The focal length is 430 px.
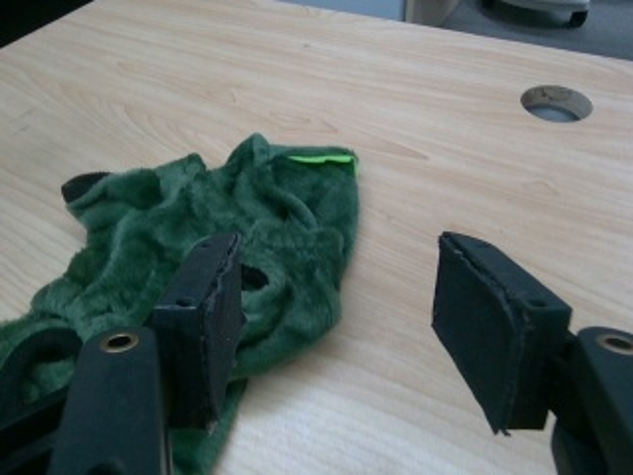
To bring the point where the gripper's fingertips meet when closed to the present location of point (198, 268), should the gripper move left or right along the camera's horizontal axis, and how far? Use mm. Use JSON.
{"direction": "left", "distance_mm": 28}

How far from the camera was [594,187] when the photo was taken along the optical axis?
27.3cm

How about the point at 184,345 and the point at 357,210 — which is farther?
the point at 357,210

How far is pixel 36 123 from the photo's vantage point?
365mm

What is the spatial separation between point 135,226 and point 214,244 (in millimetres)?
163

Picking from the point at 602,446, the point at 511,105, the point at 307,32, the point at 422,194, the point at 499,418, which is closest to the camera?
the point at 602,446

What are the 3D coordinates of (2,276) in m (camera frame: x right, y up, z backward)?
(-0.194, -0.024, -0.258)

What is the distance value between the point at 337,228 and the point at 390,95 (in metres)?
0.16

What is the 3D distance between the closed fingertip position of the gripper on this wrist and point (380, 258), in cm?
13.9

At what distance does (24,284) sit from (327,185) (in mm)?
193

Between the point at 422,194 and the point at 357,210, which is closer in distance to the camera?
the point at 357,210

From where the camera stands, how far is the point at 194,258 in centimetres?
8.8

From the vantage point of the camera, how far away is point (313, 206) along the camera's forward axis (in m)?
0.26

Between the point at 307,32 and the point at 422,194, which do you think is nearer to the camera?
the point at 422,194

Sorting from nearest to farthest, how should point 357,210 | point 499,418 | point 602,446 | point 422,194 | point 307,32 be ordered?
point 602,446, point 499,418, point 357,210, point 422,194, point 307,32

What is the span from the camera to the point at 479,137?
312 mm

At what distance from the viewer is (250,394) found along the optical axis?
20.2 centimetres

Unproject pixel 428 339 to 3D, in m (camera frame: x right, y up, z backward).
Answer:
(0.055, -0.050, -0.214)

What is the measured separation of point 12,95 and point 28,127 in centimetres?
6.9

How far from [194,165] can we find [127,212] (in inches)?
2.18

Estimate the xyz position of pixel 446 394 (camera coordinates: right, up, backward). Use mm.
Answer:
(59, -71, -196)

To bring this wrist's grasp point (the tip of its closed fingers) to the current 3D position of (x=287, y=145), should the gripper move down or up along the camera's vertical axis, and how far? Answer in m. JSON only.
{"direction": "up", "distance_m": 0.071}

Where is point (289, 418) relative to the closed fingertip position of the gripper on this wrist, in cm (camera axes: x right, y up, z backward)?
(-1.7, -7.6, -8.2)

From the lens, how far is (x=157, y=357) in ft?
0.21

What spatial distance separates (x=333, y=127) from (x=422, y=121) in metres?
0.07

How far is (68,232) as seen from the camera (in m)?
0.28

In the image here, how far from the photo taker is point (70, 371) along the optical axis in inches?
7.69
